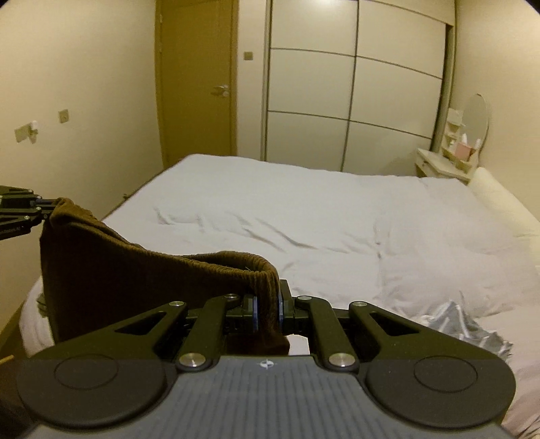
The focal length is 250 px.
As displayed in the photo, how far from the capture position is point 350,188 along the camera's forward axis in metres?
1.35

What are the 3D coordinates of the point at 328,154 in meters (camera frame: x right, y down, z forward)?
(0.582, -0.774, 2.398)

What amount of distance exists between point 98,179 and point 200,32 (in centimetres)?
172.9

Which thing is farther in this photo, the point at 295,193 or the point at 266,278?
the point at 295,193

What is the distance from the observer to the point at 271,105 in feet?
7.62

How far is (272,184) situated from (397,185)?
75.2 centimetres

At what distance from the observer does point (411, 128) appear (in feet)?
6.25

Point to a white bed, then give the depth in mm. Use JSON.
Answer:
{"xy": [321, 216], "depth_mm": 1107}

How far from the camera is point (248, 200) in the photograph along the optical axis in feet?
3.80

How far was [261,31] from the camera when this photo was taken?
1805mm

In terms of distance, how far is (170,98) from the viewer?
2299mm

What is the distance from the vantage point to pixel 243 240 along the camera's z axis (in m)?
0.95

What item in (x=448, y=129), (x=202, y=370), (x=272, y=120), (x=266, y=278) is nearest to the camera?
(x=202, y=370)

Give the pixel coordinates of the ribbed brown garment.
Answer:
[135, 274]

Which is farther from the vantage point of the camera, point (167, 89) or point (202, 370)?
point (167, 89)

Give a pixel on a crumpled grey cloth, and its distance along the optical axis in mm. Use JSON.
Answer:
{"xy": [462, 324], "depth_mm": 554}

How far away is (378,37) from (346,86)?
0.60 m

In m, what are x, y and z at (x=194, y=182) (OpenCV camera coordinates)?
(-0.405, -0.264, 1.283)

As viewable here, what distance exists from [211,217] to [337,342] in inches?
39.37

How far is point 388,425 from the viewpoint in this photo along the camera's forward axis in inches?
1.35
